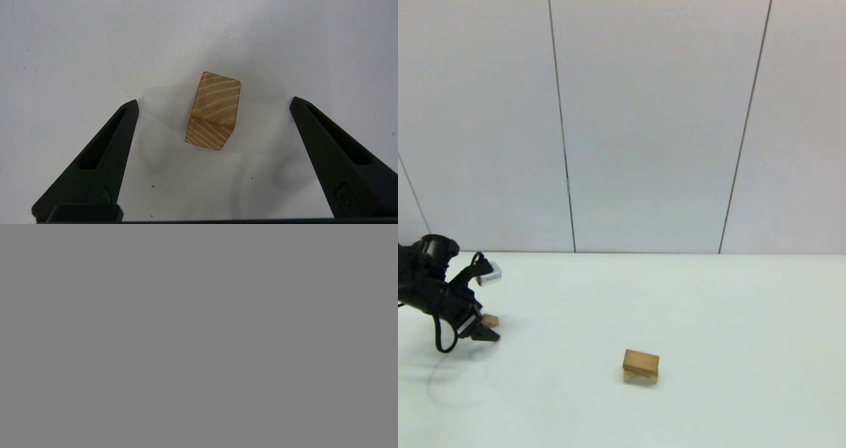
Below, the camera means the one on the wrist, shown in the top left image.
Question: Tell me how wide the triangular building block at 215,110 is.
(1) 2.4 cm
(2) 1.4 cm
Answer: 1

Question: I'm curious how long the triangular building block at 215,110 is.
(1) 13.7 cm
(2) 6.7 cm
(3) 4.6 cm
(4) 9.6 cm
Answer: 3

